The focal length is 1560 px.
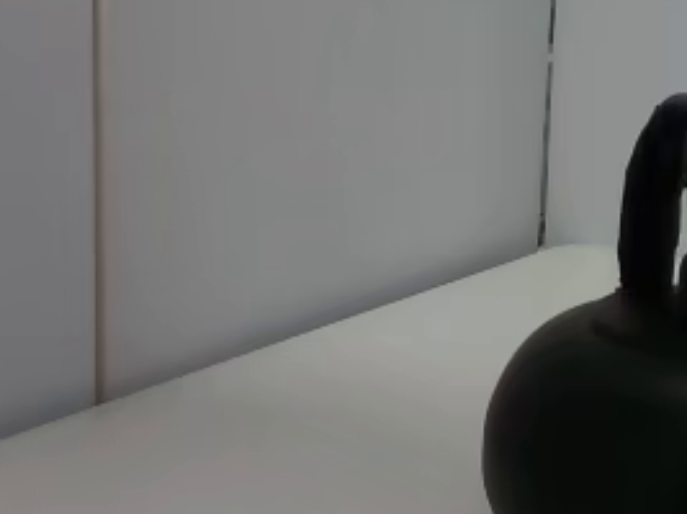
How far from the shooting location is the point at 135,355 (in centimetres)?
67.3

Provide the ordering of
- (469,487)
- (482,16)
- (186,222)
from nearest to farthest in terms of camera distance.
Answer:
1. (469,487)
2. (186,222)
3. (482,16)

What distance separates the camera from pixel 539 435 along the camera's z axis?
0.43 m

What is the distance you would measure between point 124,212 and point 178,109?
2.03 inches

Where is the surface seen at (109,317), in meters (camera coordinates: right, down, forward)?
(-0.097, 0.025, 0.656)

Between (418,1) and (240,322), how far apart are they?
0.20 metres

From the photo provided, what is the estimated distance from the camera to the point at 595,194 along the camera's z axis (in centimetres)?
95.1

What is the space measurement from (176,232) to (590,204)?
353 millimetres

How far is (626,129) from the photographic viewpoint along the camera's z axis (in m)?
0.93

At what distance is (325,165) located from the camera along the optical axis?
76.4cm

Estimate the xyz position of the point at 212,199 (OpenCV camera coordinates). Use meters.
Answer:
(-0.058, -0.026, 0.698)

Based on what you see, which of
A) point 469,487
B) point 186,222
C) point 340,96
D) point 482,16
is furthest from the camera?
point 482,16

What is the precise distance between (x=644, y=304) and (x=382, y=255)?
39.1 centimetres

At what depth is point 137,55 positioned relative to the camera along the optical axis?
644 mm

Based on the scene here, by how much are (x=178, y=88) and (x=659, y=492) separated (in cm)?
33.5

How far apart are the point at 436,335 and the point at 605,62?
0.25m

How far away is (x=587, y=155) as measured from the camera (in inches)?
37.33

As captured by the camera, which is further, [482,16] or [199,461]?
[482,16]

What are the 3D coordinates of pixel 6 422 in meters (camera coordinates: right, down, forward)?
(-0.130, 0.064, 0.618)

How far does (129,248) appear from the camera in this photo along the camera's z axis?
658 mm

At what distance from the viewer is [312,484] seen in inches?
22.41

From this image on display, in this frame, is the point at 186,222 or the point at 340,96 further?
the point at 340,96

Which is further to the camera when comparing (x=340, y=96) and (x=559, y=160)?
(x=559, y=160)
